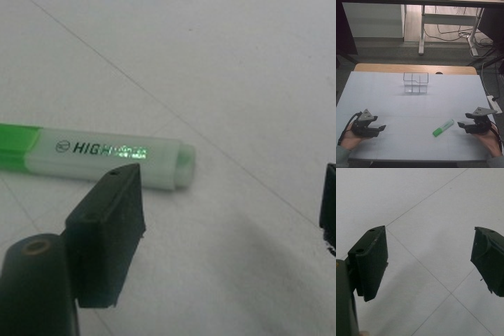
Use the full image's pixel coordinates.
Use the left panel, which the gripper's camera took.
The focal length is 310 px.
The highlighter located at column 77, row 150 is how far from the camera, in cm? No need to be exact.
16 cm
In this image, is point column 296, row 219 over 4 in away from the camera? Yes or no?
Yes
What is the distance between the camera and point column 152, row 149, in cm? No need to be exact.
15 cm
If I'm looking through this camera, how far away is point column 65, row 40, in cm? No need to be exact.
23 cm
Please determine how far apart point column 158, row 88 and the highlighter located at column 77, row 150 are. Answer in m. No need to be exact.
0.07 m
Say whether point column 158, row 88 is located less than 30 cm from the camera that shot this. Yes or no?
Yes
